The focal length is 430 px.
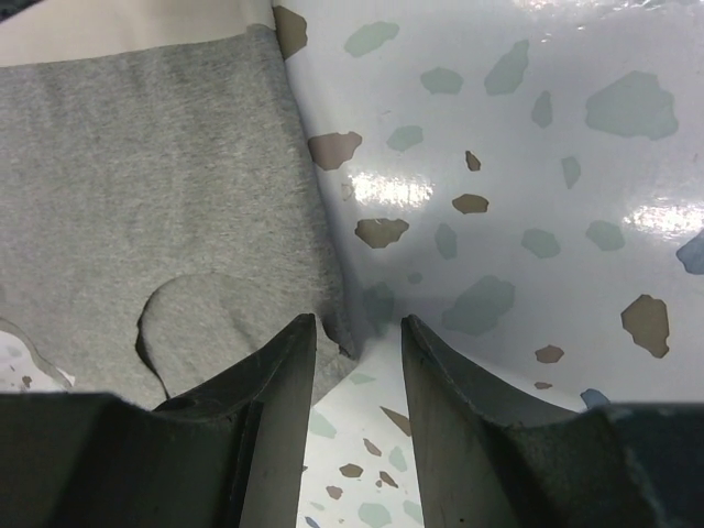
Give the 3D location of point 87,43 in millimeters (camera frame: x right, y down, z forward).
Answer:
(-107, -89, 168)

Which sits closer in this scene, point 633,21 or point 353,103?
point 633,21

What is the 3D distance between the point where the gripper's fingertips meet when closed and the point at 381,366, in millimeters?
29

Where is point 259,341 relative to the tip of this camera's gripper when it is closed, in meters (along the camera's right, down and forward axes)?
(-0.044, 0.014, 0.044)

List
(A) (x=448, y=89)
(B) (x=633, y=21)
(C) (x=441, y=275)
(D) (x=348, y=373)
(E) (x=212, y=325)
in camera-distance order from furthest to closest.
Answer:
(E) (x=212, y=325) > (D) (x=348, y=373) > (C) (x=441, y=275) > (A) (x=448, y=89) > (B) (x=633, y=21)

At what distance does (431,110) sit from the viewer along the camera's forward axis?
121 millimetres

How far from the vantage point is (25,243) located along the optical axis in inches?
9.92

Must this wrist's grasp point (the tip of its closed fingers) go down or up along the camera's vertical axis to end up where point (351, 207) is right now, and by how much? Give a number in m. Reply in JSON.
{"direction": "up", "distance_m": 0.039}

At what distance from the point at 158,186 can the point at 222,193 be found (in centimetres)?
3.4

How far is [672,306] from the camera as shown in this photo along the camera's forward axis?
4.49 inches

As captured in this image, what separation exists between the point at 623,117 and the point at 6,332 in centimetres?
40.2

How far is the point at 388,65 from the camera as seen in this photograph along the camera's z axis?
0.121m

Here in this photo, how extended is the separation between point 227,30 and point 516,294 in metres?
0.125

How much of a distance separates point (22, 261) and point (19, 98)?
4.30 inches

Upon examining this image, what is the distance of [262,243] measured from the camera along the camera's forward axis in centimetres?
16.7

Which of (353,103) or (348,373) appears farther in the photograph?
(348,373)

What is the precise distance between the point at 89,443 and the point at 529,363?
0.132 metres

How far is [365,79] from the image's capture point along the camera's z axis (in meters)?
0.126

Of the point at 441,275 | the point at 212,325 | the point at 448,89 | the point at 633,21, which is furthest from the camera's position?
the point at 212,325

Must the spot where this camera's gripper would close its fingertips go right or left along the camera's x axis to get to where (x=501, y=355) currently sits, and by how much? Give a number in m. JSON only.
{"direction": "right", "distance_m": 0.048}

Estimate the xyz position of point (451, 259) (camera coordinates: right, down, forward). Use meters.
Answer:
(0.029, -0.004, 0.137)

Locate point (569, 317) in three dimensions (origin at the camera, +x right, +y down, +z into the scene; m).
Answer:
(0.062, 0.014, 0.128)

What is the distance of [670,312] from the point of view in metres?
0.115

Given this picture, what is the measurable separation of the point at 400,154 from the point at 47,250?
22.4cm

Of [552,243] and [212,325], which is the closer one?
[552,243]

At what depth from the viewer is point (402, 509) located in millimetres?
199

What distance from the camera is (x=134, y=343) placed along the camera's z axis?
238 mm
